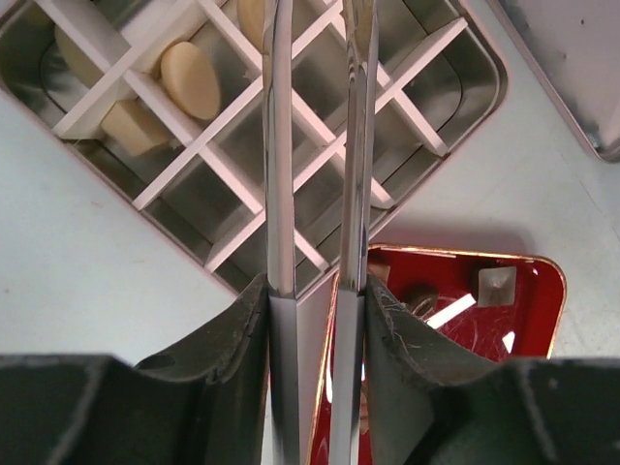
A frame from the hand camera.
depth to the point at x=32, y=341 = 26.2 cm
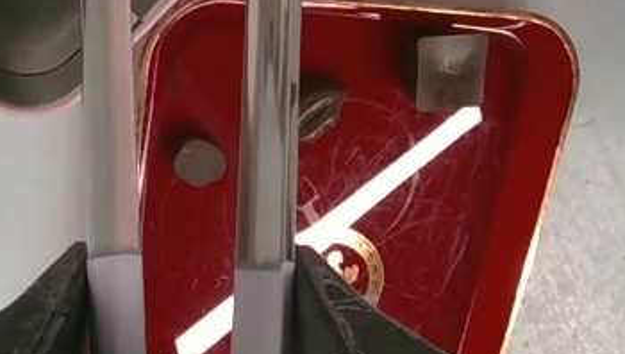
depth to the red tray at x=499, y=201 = 33.7 cm
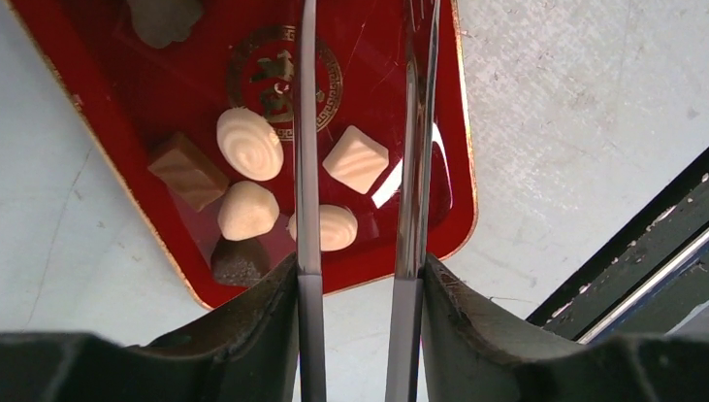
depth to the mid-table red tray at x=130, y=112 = 19.8 cm
